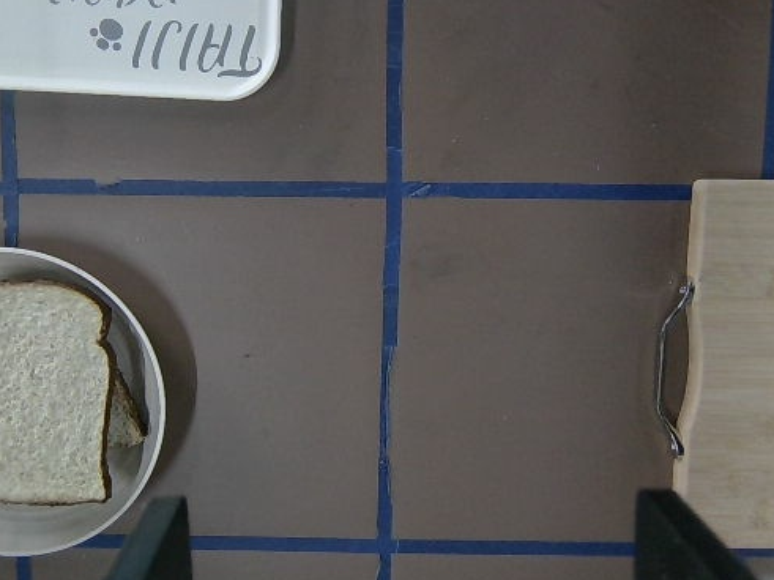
**Work out how far left or right the bread at (22, 386) is from the claw. A rough figure will do. Use a full sentence.**
I need to move sideways to line up with the bread at (22, 386), and the move is 213 millimetres left.

**How far in front of the tool tip does the bread at (22, 386) sit along the gripper's axis, ignoring sideways offset? A rough figure will do. Use a full sentence.**
The bread at (22, 386) lies ahead of the gripper tips, along the gripper axis, by 277 millimetres.

